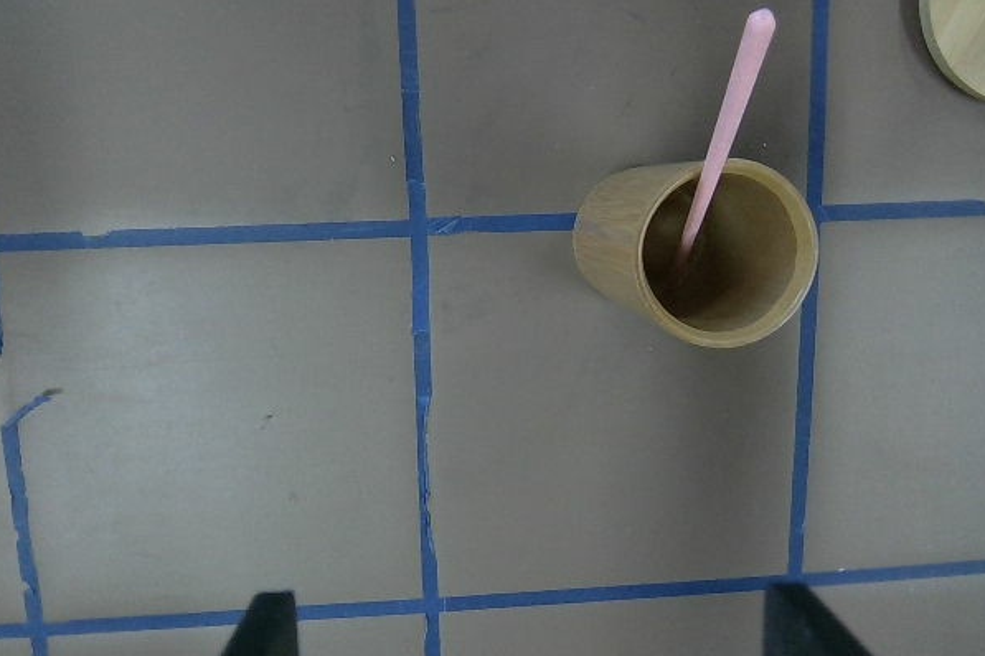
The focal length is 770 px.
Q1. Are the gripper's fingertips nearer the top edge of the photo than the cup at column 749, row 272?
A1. No.

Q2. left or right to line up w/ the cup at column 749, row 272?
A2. Right, as far as I can tell.

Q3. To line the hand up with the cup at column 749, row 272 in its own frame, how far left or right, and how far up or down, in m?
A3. Move the gripper 0.128 metres right and 0.059 metres up.

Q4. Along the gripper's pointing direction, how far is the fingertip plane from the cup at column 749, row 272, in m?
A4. 0.233 metres.

